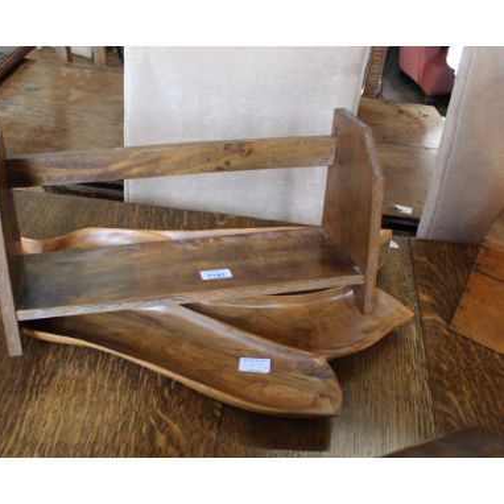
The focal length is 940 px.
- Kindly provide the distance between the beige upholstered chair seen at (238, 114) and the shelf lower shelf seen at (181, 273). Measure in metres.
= 0.39
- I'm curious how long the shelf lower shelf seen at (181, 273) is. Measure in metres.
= 0.41
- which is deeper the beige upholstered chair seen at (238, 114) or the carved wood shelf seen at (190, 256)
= beige upholstered chair
